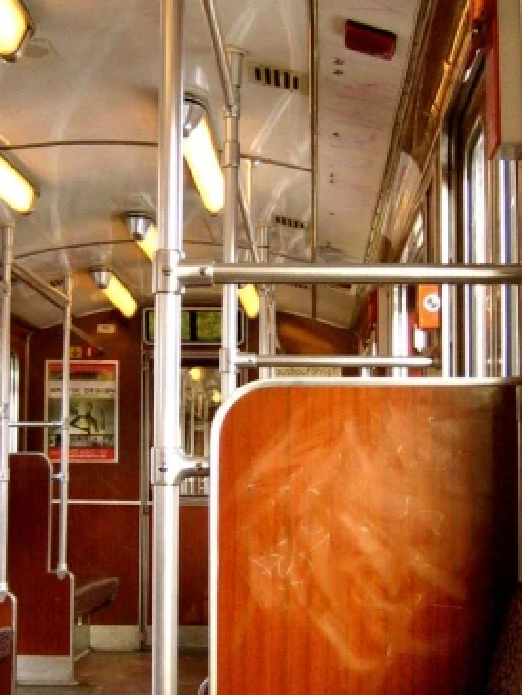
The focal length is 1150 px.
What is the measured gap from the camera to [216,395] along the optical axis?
9277mm

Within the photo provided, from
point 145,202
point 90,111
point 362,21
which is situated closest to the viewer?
point 362,21

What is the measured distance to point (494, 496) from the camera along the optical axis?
6.74 feet

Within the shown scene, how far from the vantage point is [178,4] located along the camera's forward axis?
88.2 inches

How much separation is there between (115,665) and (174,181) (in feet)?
20.6

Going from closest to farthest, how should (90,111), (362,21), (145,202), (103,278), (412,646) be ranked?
(412,646), (362,21), (90,111), (145,202), (103,278)

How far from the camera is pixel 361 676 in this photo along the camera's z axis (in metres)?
2.02

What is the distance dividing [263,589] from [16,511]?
5368 millimetres

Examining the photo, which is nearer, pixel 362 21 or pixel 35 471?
pixel 362 21

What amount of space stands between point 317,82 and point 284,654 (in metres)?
2.86

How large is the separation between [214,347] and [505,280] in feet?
23.8

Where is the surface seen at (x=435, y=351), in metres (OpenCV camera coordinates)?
(0.64, 0.01, 4.27)

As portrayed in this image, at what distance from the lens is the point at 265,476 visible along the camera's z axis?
205 cm

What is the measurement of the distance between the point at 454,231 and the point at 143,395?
18.9 ft

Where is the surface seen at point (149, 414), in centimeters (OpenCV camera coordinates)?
(-92, 55, 944)

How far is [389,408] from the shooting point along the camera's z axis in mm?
2048

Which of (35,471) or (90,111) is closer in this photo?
(90,111)

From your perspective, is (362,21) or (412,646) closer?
(412,646)

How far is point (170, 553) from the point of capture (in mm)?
2066

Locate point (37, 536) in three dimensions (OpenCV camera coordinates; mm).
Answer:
(-1386, 1166, 7098)

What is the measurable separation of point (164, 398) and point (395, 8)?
1.95 metres

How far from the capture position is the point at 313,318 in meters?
10.1

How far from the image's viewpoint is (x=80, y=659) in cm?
801
